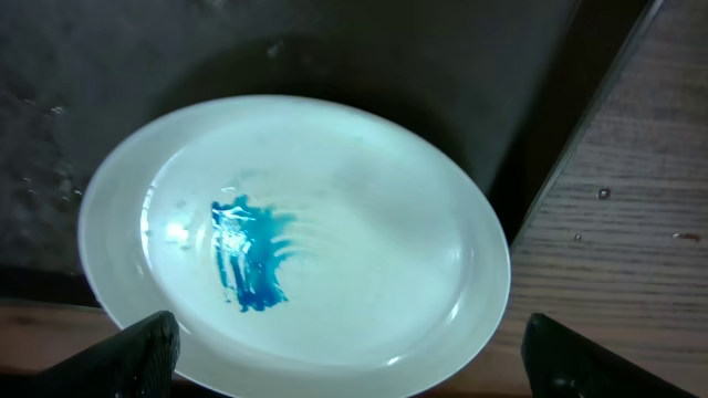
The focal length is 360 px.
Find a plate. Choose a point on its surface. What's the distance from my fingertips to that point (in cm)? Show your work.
Where the fingertips would meet: pixel (350, 329), depth ≈ 9.5 cm
Plate: pixel (299, 243), depth ≈ 16.4 cm
Forward = object depth − fingertip depth = 16.4 − 9.5 = 6.9 cm
Right of the fingertips ≈ -2.3 cm
Down from the fingertips ≈ -1.4 cm
Distance = √(forward² + right² + down²) = √(6.9² + (-2.3)² + (-1.4)²) = 7.4 cm
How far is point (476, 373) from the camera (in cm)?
24.8
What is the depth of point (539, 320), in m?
0.088
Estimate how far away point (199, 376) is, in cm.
19.5
